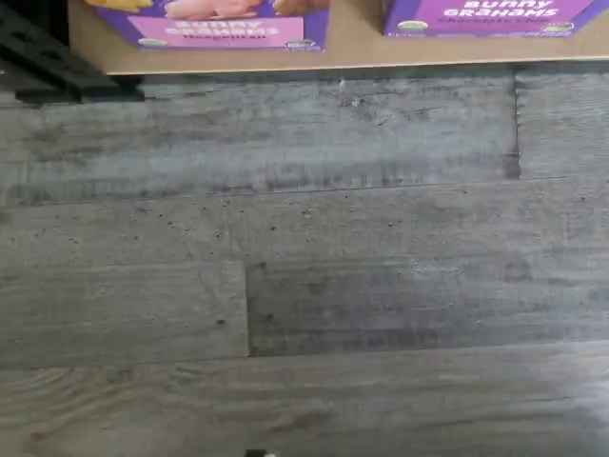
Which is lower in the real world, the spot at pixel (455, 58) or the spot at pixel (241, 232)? spot at pixel (241, 232)
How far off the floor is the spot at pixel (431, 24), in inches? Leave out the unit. 3.9
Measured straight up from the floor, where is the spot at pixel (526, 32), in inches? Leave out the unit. 3.4
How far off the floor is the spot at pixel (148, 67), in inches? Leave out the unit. 2.8
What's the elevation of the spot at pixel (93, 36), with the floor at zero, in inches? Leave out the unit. 3.0
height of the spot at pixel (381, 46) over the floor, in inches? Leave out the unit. 2.7
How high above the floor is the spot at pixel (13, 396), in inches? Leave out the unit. 0.0
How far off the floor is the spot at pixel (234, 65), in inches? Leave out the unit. 2.7
